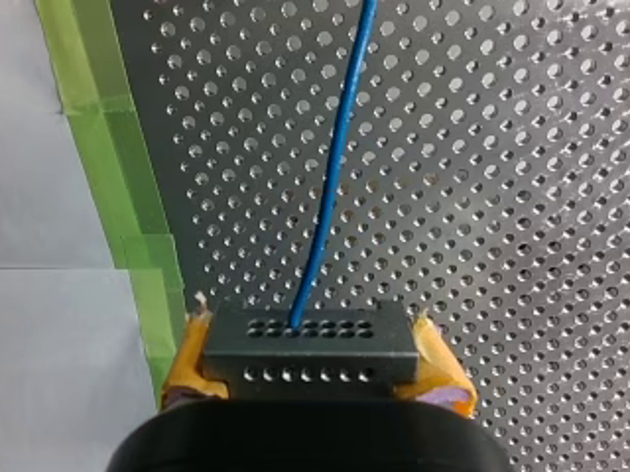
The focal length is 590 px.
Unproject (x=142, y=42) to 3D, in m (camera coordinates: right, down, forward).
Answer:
(-0.113, -0.127, 0.390)

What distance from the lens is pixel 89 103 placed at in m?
0.408

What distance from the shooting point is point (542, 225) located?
1.368 feet

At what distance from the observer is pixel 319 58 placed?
0.386 m

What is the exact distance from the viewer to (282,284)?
0.449m

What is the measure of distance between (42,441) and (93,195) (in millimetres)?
264

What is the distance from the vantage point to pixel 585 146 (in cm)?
39.5

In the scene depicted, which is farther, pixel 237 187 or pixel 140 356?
pixel 140 356

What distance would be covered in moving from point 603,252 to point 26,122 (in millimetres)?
418

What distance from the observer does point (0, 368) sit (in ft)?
1.675

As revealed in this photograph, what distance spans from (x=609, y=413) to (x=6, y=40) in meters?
0.521

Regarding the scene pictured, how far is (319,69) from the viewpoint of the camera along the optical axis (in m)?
0.389

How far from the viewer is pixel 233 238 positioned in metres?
0.438

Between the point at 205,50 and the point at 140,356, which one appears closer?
the point at 205,50

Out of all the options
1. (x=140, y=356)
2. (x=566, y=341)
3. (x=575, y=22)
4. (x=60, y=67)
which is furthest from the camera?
(x=140, y=356)

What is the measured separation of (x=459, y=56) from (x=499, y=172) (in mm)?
82

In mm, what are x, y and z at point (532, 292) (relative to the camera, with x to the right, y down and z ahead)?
(159, 41, 436)
